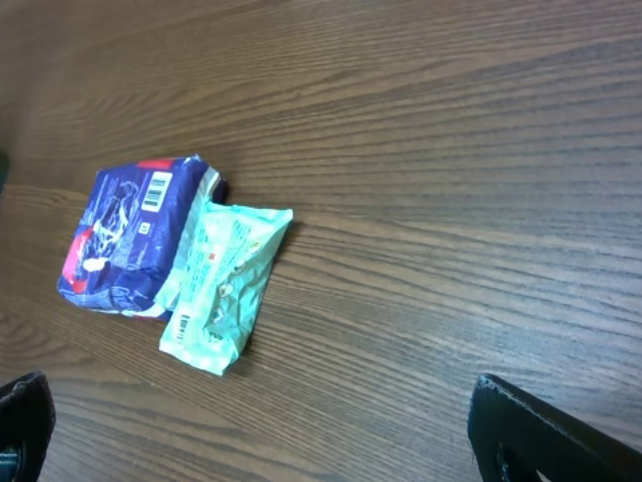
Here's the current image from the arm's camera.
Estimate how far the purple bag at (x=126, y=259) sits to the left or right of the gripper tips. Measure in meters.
0.103 m left, roughly.
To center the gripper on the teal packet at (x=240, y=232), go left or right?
Easy: left.
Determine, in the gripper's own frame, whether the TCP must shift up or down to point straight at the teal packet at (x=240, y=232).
Go down.
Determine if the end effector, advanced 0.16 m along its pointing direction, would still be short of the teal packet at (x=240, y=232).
Yes
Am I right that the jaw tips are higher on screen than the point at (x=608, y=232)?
No.
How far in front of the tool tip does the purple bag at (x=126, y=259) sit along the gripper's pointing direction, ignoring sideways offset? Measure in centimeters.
22.4 cm along the approach axis.
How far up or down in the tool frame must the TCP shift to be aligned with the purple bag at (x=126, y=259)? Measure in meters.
It's 0.081 m down.
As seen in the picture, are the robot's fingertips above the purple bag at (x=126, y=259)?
No.
